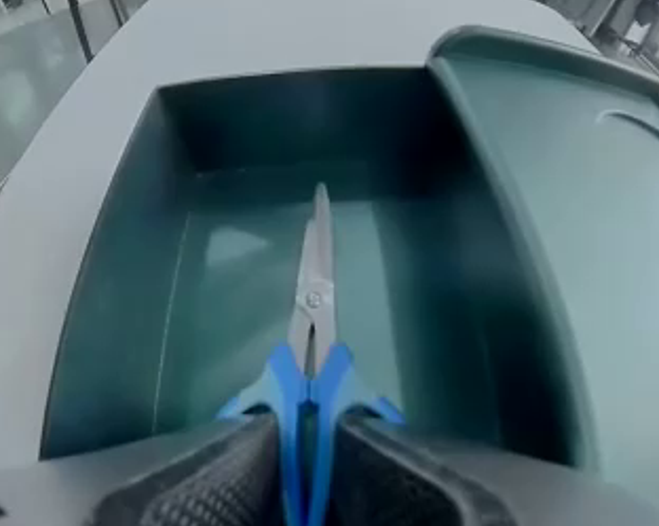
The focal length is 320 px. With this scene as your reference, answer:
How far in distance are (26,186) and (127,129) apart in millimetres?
86

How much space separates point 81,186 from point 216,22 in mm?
234

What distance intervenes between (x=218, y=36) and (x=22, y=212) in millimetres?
230

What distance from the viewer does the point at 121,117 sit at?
200 millimetres

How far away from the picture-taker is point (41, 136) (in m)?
0.194

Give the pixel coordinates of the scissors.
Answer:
[315, 277]

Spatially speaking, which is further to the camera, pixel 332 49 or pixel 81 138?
pixel 332 49

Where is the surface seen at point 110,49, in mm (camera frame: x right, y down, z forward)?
(-230, -228, 258)

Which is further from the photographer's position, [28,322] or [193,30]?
[193,30]

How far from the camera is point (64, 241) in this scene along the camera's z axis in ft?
0.488

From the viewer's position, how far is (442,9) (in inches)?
11.87

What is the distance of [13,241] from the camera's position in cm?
14.8

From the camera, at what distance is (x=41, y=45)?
1953 millimetres

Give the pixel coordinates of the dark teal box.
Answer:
(121, 277)

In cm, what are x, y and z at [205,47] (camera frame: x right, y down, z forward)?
(-11.1, -19.8, 24.6)

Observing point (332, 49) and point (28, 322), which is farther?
point (332, 49)

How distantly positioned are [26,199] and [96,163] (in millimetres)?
57

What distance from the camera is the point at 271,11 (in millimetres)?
284

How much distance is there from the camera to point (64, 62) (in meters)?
1.715
